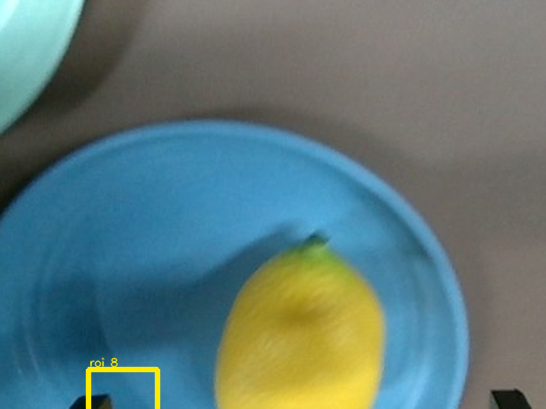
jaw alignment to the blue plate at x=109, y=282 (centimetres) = left by 8.6 / up by 0.1
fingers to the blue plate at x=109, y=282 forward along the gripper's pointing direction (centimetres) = 10.3
